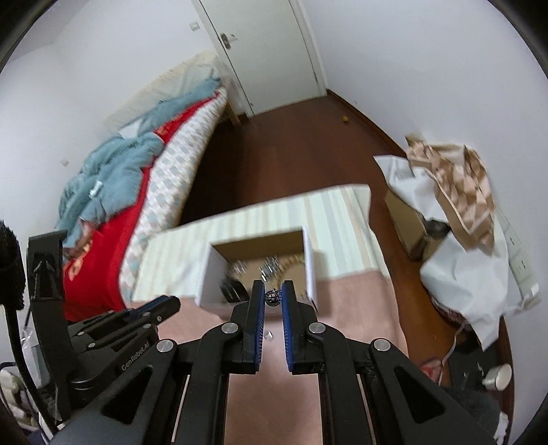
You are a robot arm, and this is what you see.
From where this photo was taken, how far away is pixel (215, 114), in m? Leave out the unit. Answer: 1.294
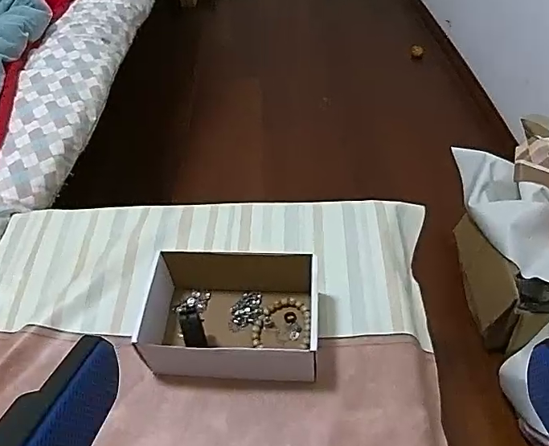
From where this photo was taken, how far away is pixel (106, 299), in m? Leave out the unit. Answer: 0.595
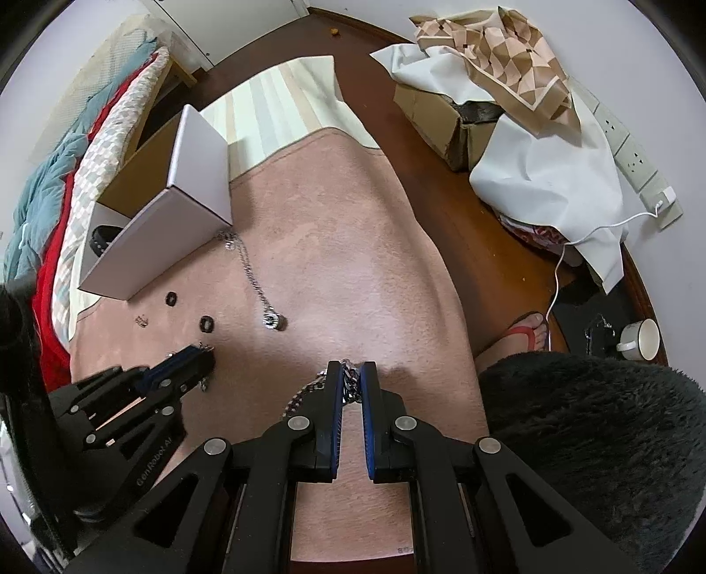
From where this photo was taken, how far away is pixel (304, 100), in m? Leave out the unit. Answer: 0.222
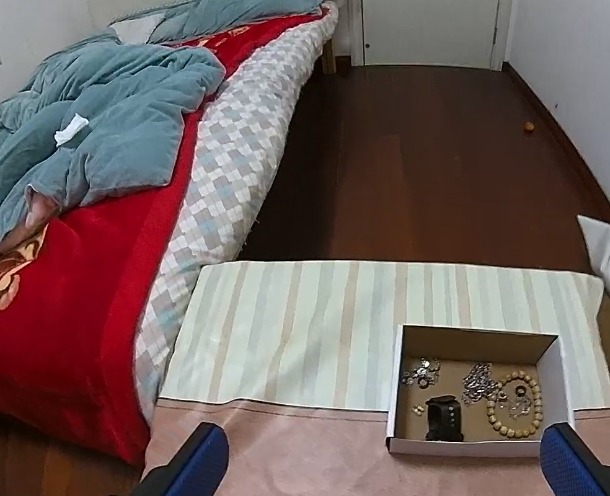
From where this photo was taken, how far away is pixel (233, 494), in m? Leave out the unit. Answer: 0.344
